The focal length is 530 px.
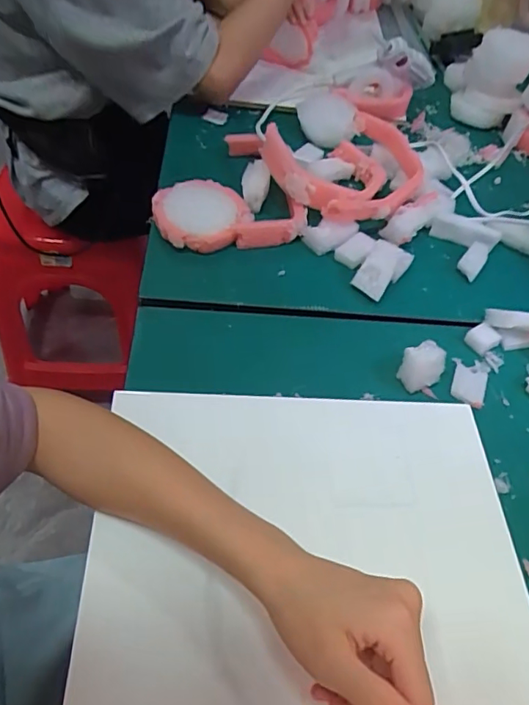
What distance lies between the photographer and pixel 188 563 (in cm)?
34.4

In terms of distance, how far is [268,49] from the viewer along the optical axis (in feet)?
2.514

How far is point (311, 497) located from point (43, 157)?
0.661 m

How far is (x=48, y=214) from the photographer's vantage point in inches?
34.53

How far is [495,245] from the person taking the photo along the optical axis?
1.908 ft

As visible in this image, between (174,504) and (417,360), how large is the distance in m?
0.250

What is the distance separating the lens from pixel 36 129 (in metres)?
0.746

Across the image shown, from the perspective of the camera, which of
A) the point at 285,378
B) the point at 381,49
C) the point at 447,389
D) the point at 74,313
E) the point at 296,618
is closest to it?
the point at 296,618

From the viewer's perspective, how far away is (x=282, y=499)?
0.415 m

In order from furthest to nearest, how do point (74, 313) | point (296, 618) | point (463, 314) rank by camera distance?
point (74, 313)
point (463, 314)
point (296, 618)

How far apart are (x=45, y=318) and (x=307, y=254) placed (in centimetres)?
106.6

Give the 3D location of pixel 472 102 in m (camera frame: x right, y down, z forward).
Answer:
(0.294, -0.355, 0.767)

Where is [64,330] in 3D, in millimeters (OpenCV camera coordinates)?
(-533, -58, 1394)

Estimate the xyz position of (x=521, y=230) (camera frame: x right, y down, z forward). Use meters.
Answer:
(0.278, -0.132, 0.584)

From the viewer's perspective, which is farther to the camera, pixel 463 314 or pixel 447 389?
pixel 463 314

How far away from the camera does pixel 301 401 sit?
0.434 metres

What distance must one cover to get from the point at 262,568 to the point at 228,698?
9.2 centimetres

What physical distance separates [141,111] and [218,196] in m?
0.233

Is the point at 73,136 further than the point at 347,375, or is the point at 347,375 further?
the point at 73,136

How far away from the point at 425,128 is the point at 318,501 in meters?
0.548

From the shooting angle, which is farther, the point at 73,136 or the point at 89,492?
the point at 73,136

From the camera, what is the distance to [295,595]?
0.266 m

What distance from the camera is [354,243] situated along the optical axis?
22.00 inches
